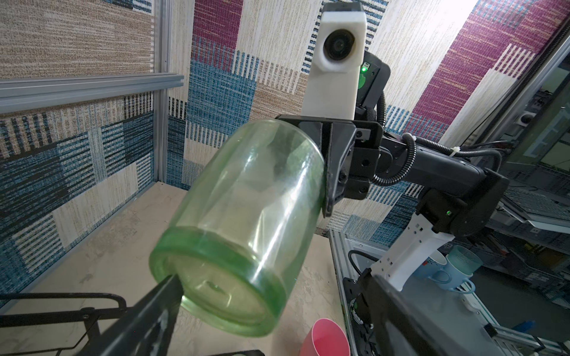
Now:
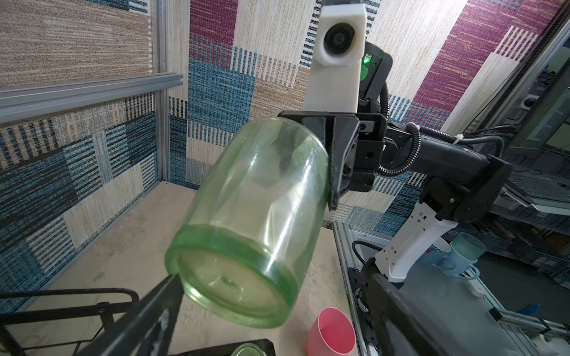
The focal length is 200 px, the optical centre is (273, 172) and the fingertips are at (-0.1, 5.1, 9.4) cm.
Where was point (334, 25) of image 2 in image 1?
[334, 31]
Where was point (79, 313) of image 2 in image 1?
[62, 319]
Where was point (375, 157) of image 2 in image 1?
[370, 166]
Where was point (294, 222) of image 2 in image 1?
[285, 228]
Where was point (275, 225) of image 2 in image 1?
[266, 230]
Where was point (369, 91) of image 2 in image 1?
[366, 100]
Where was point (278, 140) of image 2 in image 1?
[273, 143]
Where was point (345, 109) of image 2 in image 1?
[342, 115]
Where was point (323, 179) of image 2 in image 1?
[318, 184]
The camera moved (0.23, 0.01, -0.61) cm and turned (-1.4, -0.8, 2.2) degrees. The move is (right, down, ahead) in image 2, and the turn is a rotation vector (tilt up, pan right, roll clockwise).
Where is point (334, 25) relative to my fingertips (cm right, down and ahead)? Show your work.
Same point in image 1: (334, 31)
Lens distortion: small
With the camera's turn undone = (334, 31) rotated by (1.4, 0.8, -2.2) degrees = (333, 21)
Parallax in y = 21 − 25 = -4 px, too small to triangulate
Estimated depth ≈ 13.8 cm
Right of the camera ≈ 4.2 cm
Down from the camera ≈ -9.5 cm
From the fingertips = (right, down, depth) − fingertips = (4.2, -9.5, 13.8) − (-0.1, 5.1, 9.4) = (4.3, -14.6, 4.4) cm
Between the fingers? no
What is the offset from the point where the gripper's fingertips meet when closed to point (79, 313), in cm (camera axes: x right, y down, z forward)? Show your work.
Same point in image 1: (62, 319)
Lens distortion: small
With the camera's turn undone = (62, 319) rotated by (1.4, 0.8, -2.2) degrees = (77, 317)
Parallax in y = 317 − 313 = 4 px, too small to triangulate
Estimated depth ≈ 21.7 cm
Right of the camera ≈ -21.2 cm
Down from the camera ≈ 14.5 cm
From the fingertips = (right, down, depth) − fingertips = (-21.2, 14.5, 21.7) − (-0.1, 5.1, 9.4) = (-21.1, 9.4, 12.3) cm
Between the fingers? no
